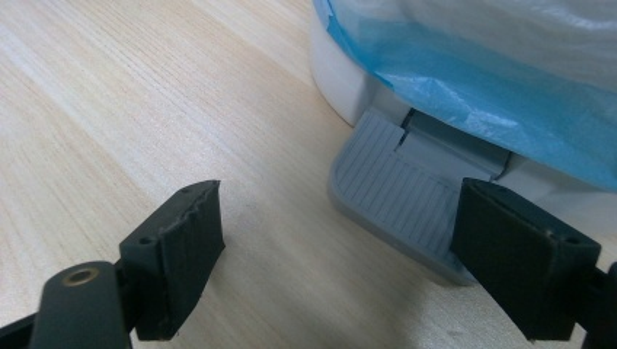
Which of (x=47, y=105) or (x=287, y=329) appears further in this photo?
(x=47, y=105)

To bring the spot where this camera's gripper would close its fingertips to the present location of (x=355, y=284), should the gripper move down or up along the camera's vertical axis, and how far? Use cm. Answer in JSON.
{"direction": "down", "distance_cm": 3.1}

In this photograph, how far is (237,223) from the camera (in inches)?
4.39

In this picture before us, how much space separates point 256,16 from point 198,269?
13.9 centimetres

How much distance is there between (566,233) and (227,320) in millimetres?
90

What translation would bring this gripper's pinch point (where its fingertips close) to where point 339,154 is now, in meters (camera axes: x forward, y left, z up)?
(0.003, -0.003, 0.014)

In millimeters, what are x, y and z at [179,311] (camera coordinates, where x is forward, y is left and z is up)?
(66, 27, -29)

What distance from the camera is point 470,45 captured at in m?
0.076

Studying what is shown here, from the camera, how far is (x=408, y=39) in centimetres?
8.5

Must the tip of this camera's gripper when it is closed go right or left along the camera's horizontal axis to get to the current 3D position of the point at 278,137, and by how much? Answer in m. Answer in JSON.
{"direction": "left", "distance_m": 0.021}

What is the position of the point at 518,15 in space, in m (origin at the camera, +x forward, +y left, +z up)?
(0.062, -0.042, 0.031)

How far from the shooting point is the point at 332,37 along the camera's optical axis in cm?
10.2

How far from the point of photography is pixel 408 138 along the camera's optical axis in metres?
0.118

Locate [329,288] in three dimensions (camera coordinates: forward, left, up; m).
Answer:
(0.105, -0.007, -0.038)

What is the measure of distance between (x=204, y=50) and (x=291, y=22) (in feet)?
0.161

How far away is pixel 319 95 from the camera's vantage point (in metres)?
0.145

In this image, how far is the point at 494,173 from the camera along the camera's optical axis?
9.7 cm

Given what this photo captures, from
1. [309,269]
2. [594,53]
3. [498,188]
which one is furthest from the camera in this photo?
[309,269]

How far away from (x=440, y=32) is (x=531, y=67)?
0.073ft

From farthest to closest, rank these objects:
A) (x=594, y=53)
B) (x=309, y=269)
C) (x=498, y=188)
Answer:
(x=309, y=269)
(x=498, y=188)
(x=594, y=53)

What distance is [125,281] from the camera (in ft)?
0.200

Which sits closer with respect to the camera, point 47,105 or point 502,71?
point 502,71

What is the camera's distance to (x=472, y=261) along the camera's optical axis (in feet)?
0.268

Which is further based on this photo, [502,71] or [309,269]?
[309,269]

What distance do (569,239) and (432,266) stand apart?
51 millimetres

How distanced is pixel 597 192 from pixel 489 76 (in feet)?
0.158

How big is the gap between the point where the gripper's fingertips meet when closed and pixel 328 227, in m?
0.013
